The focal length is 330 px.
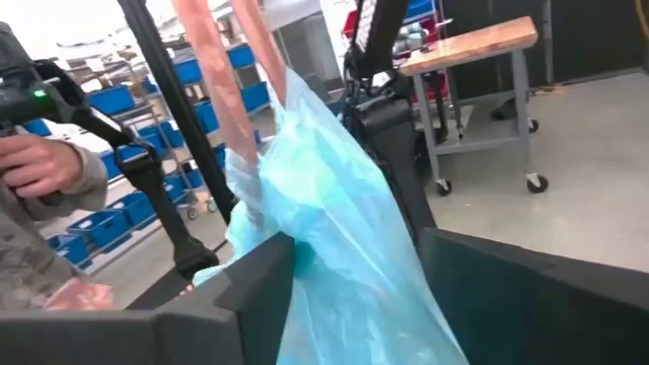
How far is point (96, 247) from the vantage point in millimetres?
2940

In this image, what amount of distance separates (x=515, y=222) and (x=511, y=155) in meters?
0.935

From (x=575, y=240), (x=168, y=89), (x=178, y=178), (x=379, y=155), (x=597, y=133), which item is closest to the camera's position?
(x=379, y=155)

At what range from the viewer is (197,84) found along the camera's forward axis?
370.6 centimetres

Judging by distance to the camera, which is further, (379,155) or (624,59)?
(624,59)

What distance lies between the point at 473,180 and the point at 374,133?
2261 millimetres

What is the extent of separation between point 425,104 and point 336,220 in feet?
7.381

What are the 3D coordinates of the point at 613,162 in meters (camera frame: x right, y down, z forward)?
(1.867, -0.140, 2.112)

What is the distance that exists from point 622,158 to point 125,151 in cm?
276.5

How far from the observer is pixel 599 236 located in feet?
5.293

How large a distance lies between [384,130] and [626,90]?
379.6 centimetres

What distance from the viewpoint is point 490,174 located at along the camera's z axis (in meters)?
2.467

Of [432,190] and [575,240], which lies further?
[432,190]

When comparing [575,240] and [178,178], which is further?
[178,178]

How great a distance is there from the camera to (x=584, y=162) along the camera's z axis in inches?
87.12

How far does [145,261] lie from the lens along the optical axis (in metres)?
3.066

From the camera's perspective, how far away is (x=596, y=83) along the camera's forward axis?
3.407m

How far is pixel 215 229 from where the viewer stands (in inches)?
130.28

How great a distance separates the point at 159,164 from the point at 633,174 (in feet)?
8.301

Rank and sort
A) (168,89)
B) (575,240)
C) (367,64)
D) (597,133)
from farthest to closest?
1. (597,133)
2. (575,240)
3. (168,89)
4. (367,64)

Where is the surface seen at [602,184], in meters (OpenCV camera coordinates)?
(1.674, -0.001, 1.963)

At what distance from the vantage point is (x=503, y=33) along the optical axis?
2043 millimetres

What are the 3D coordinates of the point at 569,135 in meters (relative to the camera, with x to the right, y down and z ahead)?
(1.960, -0.393, 2.616)
